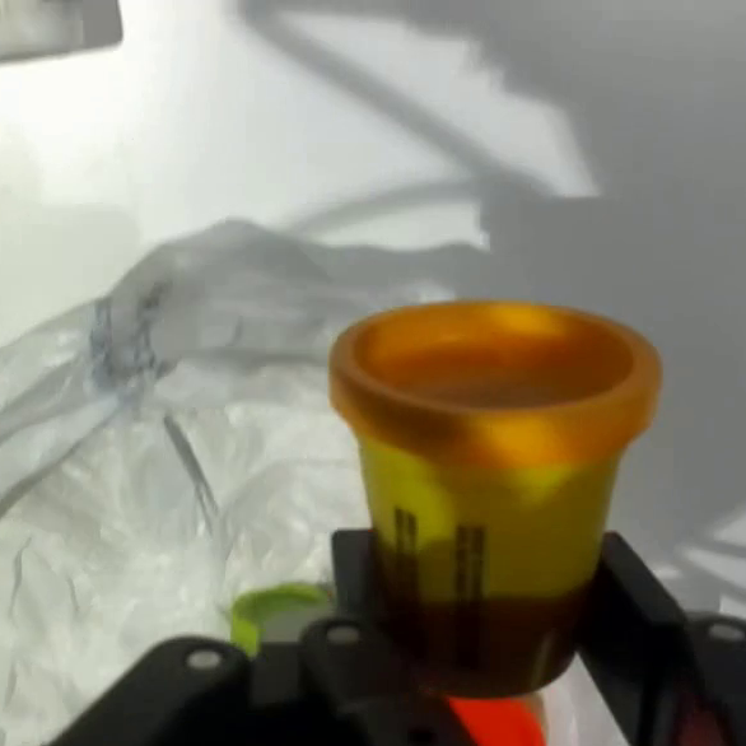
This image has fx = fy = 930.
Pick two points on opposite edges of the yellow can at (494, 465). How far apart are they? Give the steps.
True span ≈ 6.7 cm
Opposite edges: (494, 302), (494, 696)
Apparent span = 696 − 302 = 394 px
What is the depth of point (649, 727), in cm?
13.8
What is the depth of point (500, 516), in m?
0.13
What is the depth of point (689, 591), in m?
0.36
